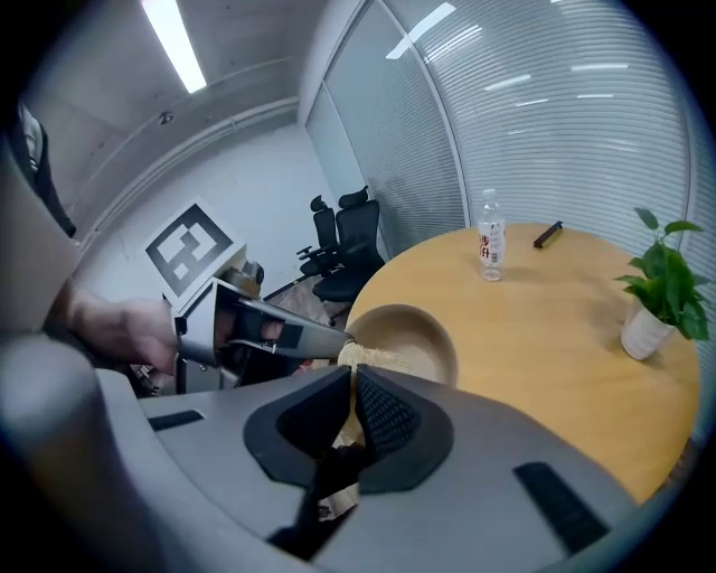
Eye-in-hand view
Estimate, in the real 3D scene, the distance from pixel 309,163 to pixel 290,190. Roughly is fine. Answer: roughly 2 ft
Give me the depth of pixel 307,246. Roughly is fine. Answer: roughly 9 ft
Give the depth of pixel 282,240 relative to the camera. Roughly is fine. Answer: roughly 8 ft
From this vantage point, how far off is pixel 309,163? Roughly is fine. Answer: roughly 8 ft
What depth would a depth sensor at the camera report for pixel 501,180? Roughly is fine. Answer: roughly 2 ft
